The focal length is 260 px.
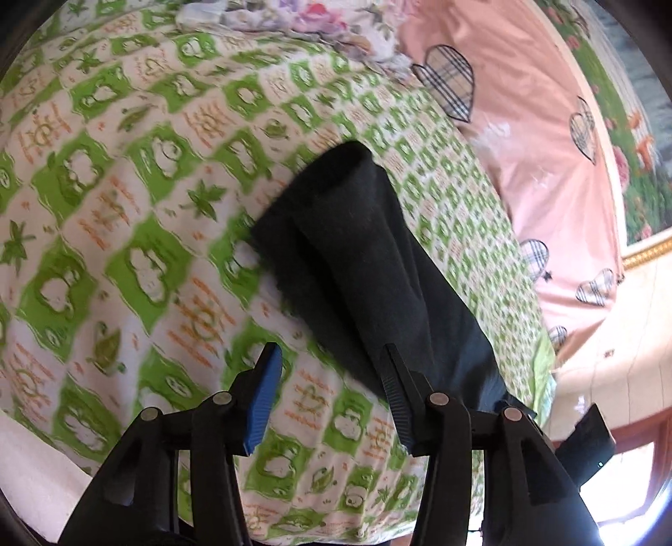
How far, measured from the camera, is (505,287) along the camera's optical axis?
1.737 ft

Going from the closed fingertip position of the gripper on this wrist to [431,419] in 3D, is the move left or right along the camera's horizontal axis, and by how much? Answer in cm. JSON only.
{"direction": "right", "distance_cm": 3.2}

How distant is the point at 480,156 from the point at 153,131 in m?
0.618

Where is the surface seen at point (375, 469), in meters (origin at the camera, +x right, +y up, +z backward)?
(0.036, -0.151, -0.166)

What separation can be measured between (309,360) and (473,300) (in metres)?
0.337

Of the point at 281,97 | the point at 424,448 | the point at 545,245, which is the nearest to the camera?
the point at 424,448

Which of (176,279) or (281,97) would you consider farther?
(281,97)

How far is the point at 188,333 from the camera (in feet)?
0.361

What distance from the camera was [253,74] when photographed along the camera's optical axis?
0.156m

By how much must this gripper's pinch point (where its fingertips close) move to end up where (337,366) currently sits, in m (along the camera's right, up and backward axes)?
(0.005, -0.021, -0.035)

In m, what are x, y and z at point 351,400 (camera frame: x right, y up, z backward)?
(0.014, -0.082, -0.167)

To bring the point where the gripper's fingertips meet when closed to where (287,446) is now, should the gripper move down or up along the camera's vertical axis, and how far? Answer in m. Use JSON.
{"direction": "down", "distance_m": 0.062}

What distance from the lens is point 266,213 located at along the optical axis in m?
0.151

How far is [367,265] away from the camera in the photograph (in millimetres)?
145

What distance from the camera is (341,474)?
14.7 centimetres

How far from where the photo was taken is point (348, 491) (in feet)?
0.482

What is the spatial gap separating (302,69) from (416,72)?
377mm

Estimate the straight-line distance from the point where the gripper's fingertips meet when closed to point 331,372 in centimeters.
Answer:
3.9

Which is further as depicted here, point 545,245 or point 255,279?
point 545,245

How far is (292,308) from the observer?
0.153 metres

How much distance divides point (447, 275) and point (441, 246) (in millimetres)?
40

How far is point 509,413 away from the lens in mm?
63

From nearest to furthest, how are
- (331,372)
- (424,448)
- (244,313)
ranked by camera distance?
(424,448) → (244,313) → (331,372)

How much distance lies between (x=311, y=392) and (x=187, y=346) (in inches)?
3.09

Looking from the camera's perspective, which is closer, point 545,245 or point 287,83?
point 287,83

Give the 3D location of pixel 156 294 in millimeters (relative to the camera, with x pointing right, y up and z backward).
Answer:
(-82, -6, -102)

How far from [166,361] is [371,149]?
282mm
